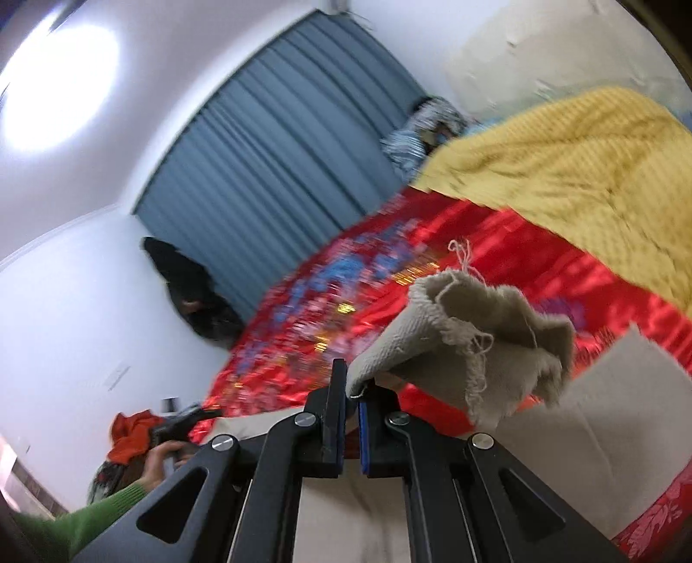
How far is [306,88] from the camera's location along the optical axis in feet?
5.450

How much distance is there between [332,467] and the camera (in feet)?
0.226

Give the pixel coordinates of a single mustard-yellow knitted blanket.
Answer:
[575, 173]

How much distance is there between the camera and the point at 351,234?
57.97 inches

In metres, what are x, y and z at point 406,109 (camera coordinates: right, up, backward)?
(0.468, 1.475, -1.708)

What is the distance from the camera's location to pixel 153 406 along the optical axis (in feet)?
5.437

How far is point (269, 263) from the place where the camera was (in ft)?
8.091

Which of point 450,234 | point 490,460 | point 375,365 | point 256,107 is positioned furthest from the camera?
point 256,107

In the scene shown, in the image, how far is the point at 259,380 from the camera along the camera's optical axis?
0.699 m

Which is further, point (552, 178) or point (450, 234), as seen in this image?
point (450, 234)

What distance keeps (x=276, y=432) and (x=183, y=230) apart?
9.624 ft

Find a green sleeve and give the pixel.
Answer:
[78,516]

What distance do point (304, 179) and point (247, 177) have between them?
20.73 inches

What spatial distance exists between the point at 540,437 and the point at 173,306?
9.666ft

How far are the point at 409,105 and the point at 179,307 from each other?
8.967 ft

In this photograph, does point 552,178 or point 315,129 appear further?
point 315,129

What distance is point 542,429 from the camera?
15.9cm

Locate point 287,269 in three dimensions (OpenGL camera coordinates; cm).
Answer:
(-57.9, 23.6, -247.1)

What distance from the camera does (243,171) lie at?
2.047 meters
